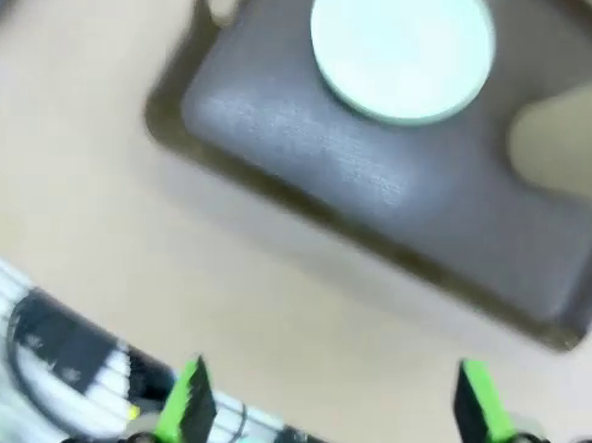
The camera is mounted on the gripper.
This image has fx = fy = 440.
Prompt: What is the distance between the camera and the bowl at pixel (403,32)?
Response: 25.3 cm.

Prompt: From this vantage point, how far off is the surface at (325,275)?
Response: 32.3 cm.

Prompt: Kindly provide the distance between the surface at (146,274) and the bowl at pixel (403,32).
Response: 24.8 cm.

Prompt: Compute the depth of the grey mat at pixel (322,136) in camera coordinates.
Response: 30.8 cm.

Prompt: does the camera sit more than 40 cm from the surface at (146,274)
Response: No.

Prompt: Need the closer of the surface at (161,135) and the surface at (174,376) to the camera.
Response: The surface at (161,135).

